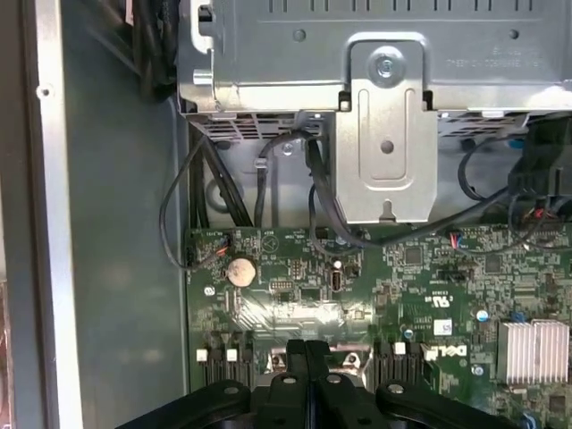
**i need the depth for the metal drive cage located at (384, 125)
I need it in cm.**
Maybe 16.8 centimetres.

**Find the real distance, not the image one, between the metal drive cage located at (384, 125) and the surface at (77, 309). I need it in cm.**
That's roughly 14.5 centimetres.

**Using depth, how far is the surface at (163, 119) from the surface at (287, 284) in cm?**
The distance is about 13.9 centimetres.

